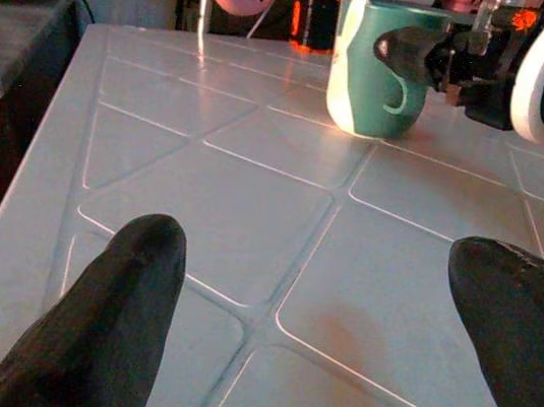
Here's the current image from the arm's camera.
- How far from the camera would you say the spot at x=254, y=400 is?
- approx. 12 cm
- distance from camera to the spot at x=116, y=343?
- approx. 6 cm
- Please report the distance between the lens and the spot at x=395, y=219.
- approx. 21 cm
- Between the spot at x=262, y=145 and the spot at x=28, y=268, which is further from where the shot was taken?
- the spot at x=262, y=145
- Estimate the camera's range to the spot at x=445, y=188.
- approx. 26 cm
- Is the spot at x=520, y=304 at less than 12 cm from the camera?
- yes
